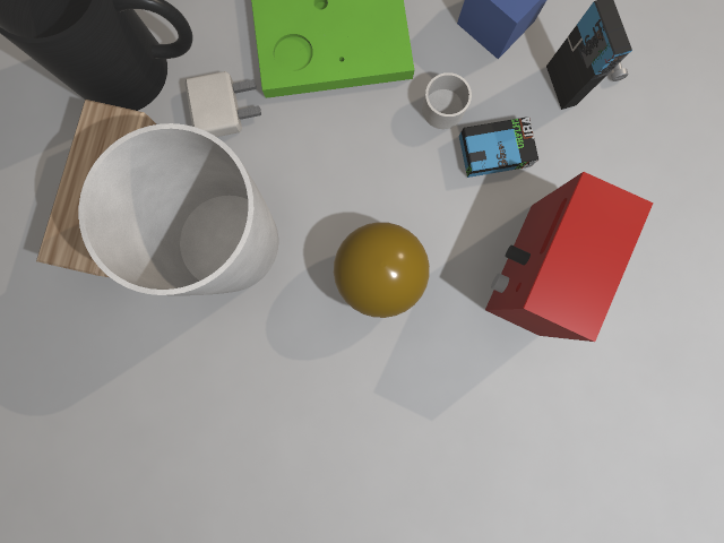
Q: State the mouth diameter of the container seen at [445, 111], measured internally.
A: 31 mm.
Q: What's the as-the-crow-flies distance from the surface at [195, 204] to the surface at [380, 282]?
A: 163 mm.
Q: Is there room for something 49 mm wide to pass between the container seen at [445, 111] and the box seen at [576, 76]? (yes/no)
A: Yes.
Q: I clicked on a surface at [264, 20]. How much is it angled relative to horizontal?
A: 0°.
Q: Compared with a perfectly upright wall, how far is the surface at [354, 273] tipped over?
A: 55°.
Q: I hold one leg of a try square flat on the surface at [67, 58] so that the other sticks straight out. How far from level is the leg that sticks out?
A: 0°.
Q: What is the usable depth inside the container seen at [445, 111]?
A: 20 mm.
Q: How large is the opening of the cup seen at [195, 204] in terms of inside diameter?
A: 87 mm.
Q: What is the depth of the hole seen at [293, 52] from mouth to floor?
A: 4 mm.
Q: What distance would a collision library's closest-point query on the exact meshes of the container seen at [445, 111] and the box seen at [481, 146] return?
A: 9 mm.
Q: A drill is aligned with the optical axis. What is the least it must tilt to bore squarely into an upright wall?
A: 84°.
